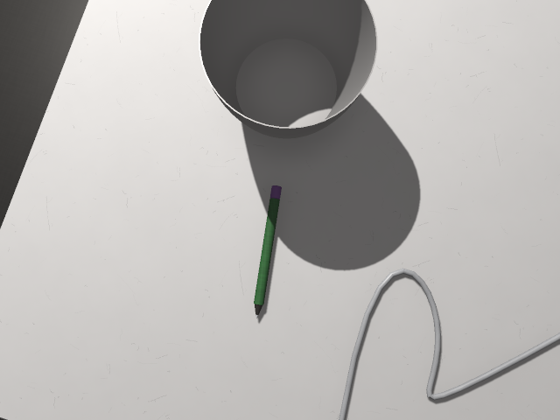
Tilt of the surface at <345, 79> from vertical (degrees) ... 15
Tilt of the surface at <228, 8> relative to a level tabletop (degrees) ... 83
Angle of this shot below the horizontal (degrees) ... 85
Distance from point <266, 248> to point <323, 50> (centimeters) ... 22.7
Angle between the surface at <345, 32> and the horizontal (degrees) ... 79
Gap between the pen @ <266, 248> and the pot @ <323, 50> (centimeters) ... 5.1
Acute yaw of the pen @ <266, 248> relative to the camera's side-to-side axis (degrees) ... 81
